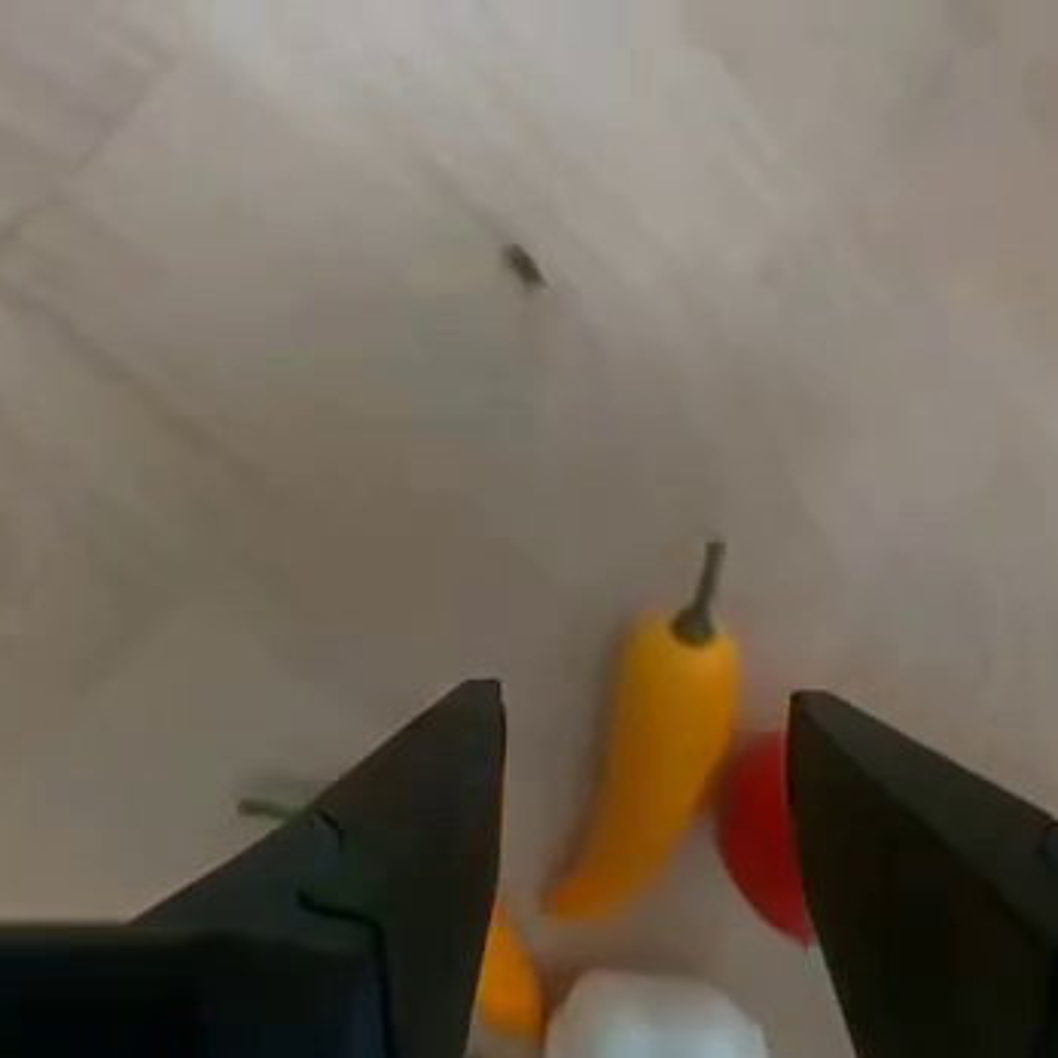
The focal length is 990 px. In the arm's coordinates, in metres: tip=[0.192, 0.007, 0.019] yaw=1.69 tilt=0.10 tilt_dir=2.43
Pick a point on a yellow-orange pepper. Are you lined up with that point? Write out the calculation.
Yellow-orange pepper: pixel (647, 760)
Spot straight below the gripper: (628, 635)
Error right in the picture ≈ 0.002 m
Error up in the picture ≈ -0.016 m
Picture right, in the arm's axes = (cos(yaw), sin(yaw)) = (cos(1.69), sin(1.69)) = (-0.119, 0.993)
Picture up, in the arm's axes = (-sin(yaw), cos(yaw)) = (-0.993, -0.119)
Move = error right * picture right + error up * picture up = 0.002 * (-0.119, 0.993) + (-0.016) * (-0.993, -0.119) = (0.016, 0.004) m
Target = tip + move = (0.192, 0.007) + (0.016, 0.004) = (0.208, 0.011) m
Length of the move = sqrt(0.016^2 + 0.004^2) = 0.016 m
Lined up (within 0.02 m)? 0.016 < 0.02, so yes
